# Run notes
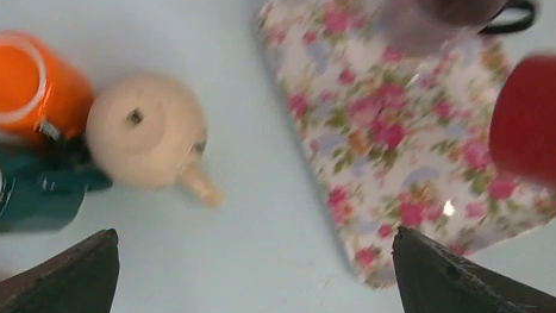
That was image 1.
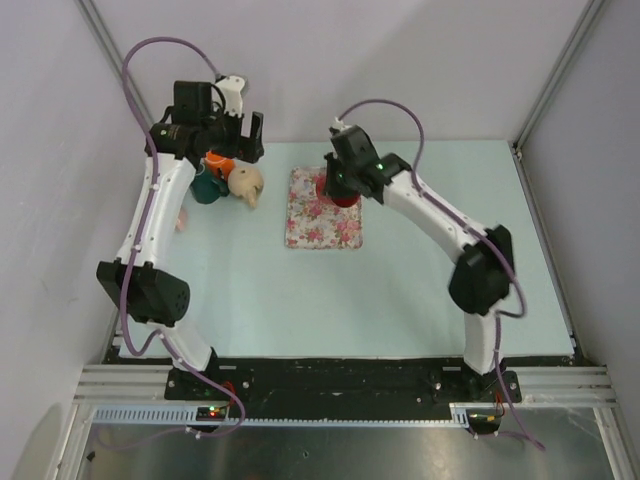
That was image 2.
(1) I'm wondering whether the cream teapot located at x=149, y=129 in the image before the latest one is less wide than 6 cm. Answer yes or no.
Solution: No.
